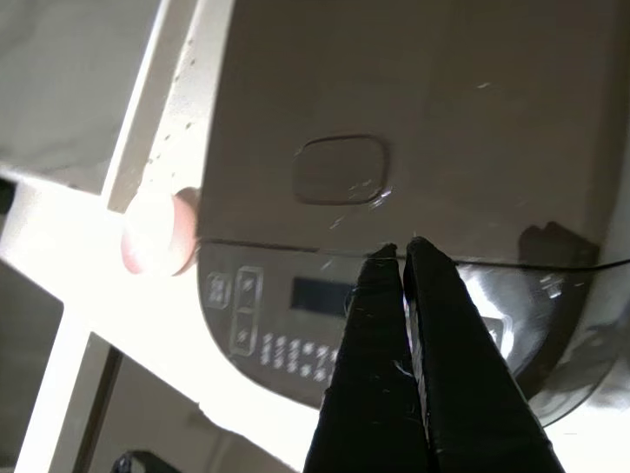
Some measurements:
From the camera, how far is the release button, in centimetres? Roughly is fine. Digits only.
27

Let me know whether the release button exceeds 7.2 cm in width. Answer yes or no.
no

